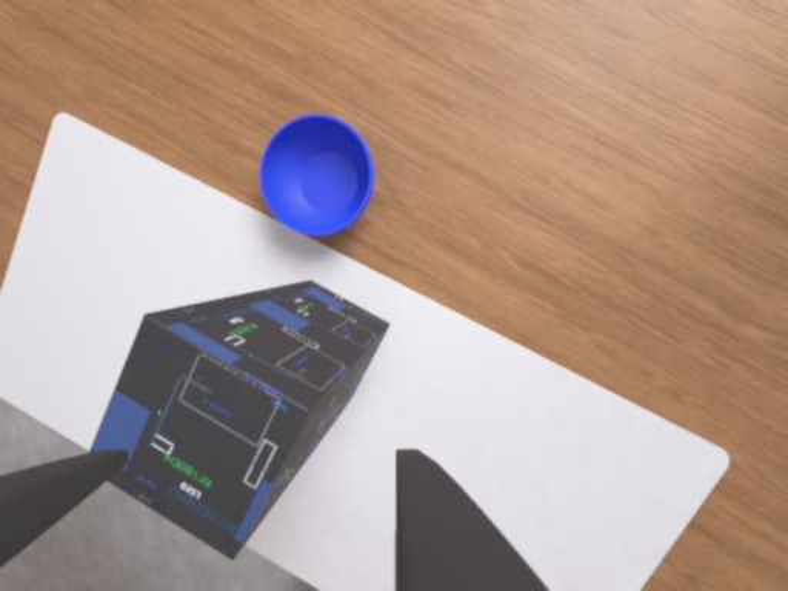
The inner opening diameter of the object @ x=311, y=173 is 9 centimeters.
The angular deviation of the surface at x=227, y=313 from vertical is 0 deg.
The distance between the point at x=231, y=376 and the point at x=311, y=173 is 24 centimeters.
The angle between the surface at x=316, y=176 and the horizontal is 0 deg.
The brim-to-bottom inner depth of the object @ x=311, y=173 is 3 centimeters.
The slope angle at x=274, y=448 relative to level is 0 deg.
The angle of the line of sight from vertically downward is 11 deg.
